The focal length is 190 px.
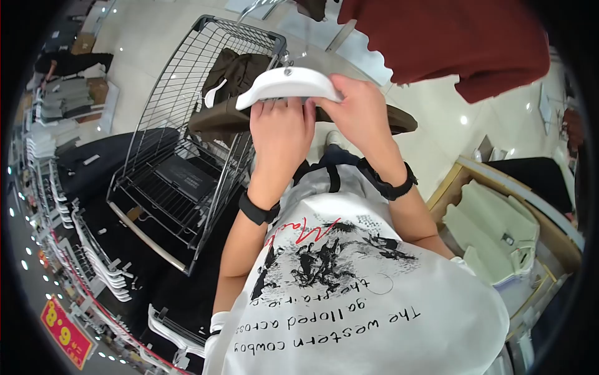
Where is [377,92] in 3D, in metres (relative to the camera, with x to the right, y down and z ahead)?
(0.098, -0.120, 0.203)

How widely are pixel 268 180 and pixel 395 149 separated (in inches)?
7.04

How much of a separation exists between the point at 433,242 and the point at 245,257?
31.3cm

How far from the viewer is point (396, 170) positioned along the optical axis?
23.5 cm

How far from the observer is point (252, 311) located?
186 millimetres

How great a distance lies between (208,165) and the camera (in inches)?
33.45

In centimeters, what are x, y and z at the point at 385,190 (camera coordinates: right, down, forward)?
(12.9, 0.4, 26.5)

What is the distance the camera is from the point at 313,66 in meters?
1.049

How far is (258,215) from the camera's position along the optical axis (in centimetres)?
26.7

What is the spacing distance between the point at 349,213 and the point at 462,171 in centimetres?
147.8

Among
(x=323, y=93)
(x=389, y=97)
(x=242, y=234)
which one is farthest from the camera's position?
(x=389, y=97)

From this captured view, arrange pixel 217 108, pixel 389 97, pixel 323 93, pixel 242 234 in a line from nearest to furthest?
1. pixel 323 93
2. pixel 217 108
3. pixel 242 234
4. pixel 389 97

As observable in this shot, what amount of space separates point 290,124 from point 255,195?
10.7 cm

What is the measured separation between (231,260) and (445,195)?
5.334ft

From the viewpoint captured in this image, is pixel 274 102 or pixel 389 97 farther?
pixel 389 97

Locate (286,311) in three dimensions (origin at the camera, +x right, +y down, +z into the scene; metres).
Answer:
(-0.013, 0.130, 0.173)

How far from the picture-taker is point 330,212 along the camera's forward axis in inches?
12.59

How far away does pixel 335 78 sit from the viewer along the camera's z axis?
20.4 centimetres

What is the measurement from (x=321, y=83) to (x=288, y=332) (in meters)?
0.267

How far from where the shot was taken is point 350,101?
205mm

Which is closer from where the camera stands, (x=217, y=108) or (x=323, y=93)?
(x=323, y=93)

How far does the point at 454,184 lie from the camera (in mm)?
1184

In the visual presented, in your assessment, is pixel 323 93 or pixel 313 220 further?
pixel 313 220
